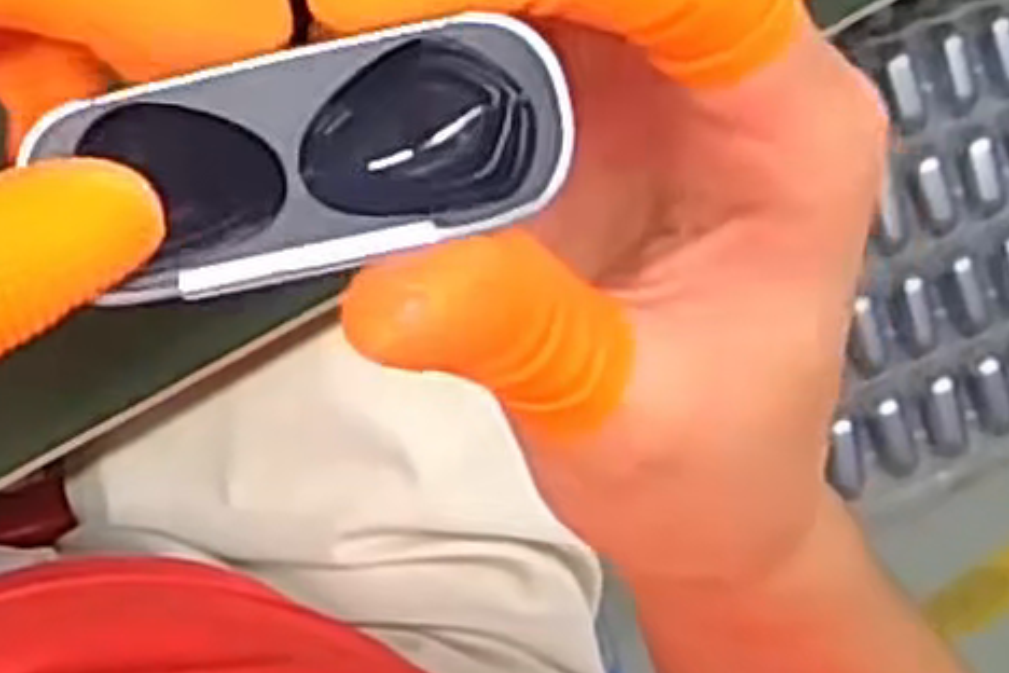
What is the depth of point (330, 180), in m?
0.169
